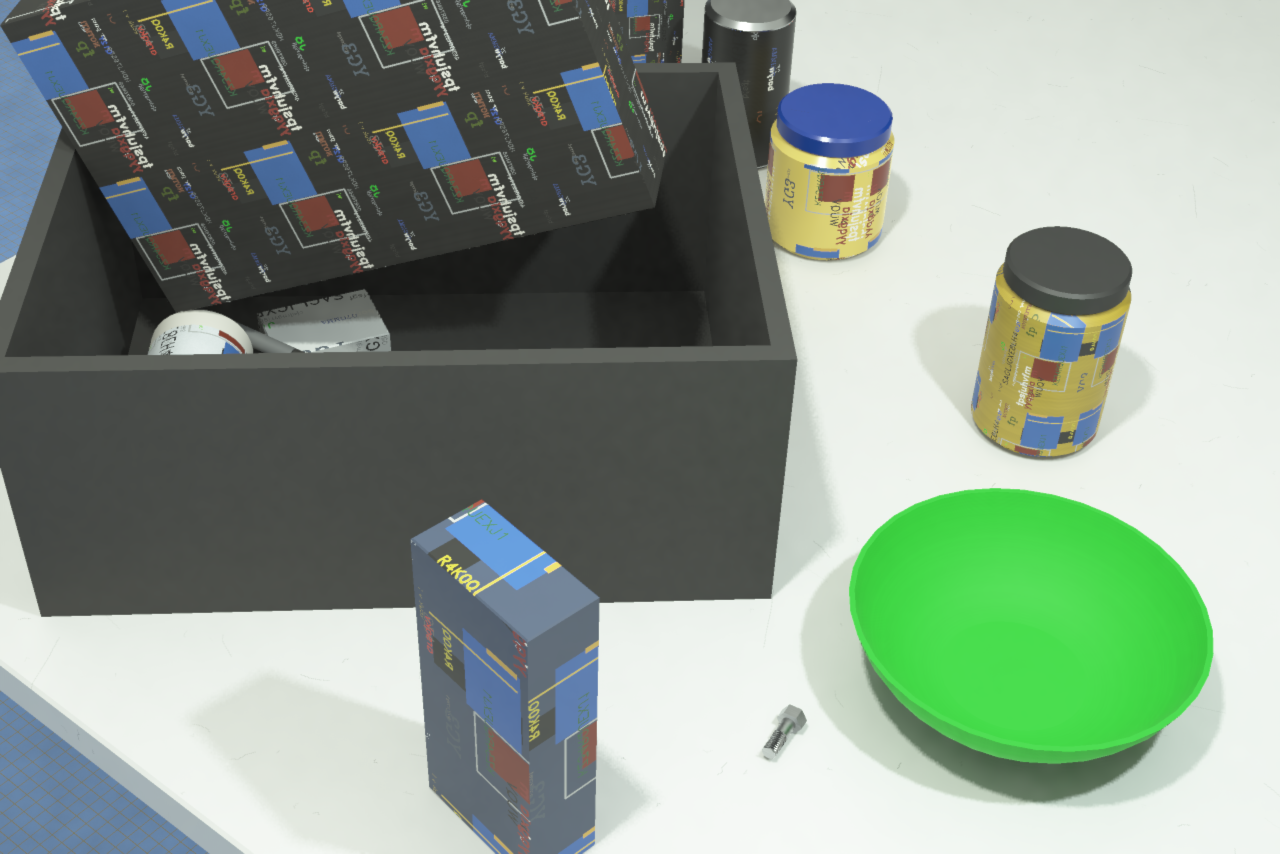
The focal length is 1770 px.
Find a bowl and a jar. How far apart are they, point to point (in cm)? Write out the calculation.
Bowl: pixel (1030, 624), depth: about 97.6 cm
Jar: pixel (1051, 340), depth: about 102.7 cm
Difference in the image plane: about 16.0 cm
Depth difference = 102.7 - 97.6 = 5.1 cm
Total distance = sqrt(difference in the image plane^2 + depth difference^2) = sqrt(16.0^2 + 5.1^2) = 16.8 cm
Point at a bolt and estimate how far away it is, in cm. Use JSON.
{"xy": [786, 726], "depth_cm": 90.8}
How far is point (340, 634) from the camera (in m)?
0.962
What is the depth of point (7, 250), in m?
2.304
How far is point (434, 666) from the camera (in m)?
0.813
